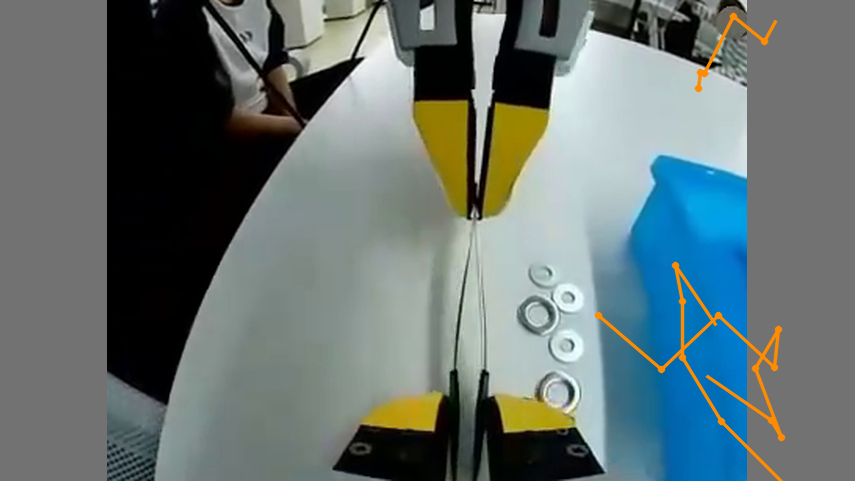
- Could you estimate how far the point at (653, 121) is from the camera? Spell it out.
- twenty-six centimetres
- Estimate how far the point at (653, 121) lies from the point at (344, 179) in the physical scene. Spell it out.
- twenty-nine centimetres
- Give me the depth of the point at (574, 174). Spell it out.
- twenty centimetres
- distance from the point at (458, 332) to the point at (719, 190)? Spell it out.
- seventeen centimetres
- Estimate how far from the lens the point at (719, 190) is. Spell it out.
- thirteen centimetres
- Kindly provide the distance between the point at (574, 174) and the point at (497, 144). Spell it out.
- twelve centimetres
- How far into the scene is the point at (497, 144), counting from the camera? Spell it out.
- eleven centimetres
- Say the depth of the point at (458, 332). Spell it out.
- fourteen centimetres
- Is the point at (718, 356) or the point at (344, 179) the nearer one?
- the point at (718, 356)
